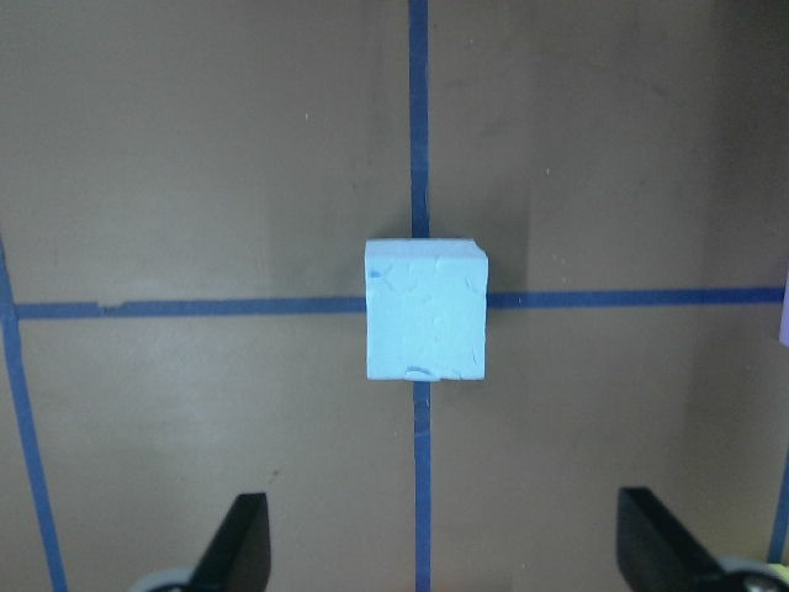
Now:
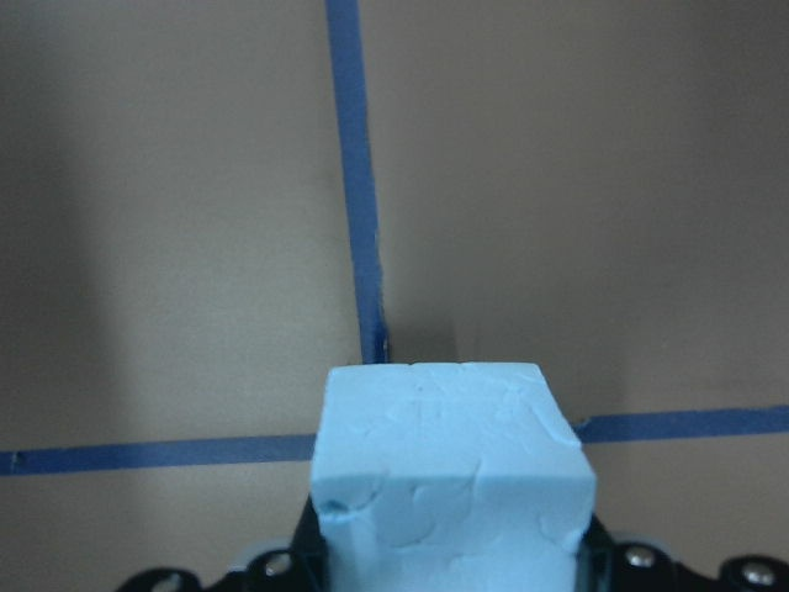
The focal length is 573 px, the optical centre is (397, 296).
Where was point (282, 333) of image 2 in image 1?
out of view
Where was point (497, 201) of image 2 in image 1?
[58, 172]
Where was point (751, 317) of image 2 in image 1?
[208, 248]
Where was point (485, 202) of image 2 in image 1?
[51, 172]
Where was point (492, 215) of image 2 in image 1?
[56, 180]
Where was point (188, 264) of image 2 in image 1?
out of view
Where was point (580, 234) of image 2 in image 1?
[107, 195]
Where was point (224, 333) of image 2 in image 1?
out of view
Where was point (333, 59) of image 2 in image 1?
out of view
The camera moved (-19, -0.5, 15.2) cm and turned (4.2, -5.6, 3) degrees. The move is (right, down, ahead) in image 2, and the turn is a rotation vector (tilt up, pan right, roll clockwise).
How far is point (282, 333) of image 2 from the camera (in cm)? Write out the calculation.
Match in image 1: out of view, so can't triangulate
Depth by eye ≈ 19.8 cm
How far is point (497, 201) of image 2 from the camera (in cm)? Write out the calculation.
Match in image 1: (58, 172)
Lens distortion: small
Without the rotation = (58, 172) rotated by (-4.2, 5.6, -3) degrees = (129, 236)
Shift in x = 129 - 497 = -368 px
Pixels from centre = 129 - 397 = -268 px
Depth = (focal length * move right - pixels from centre * move ahead) / shift = (573 * (-19) - (-268) * 15.2) / (-368) = (-10887 - (-4073.6)) / (-368) = -6813.4 / (-368) = 18.5 cm
